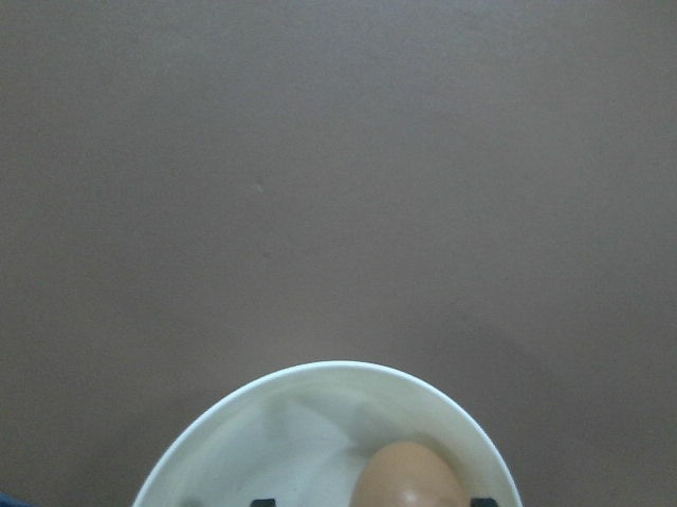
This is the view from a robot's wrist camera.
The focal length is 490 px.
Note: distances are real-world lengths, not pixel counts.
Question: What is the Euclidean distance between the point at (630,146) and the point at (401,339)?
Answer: 15.6 cm

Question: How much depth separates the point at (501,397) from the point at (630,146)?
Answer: 3.6 cm

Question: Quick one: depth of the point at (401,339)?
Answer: 20.4 cm

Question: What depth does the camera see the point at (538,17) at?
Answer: 24.6 cm

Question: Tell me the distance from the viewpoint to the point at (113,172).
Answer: 18.8 cm

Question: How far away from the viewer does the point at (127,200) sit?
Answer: 18.8 cm

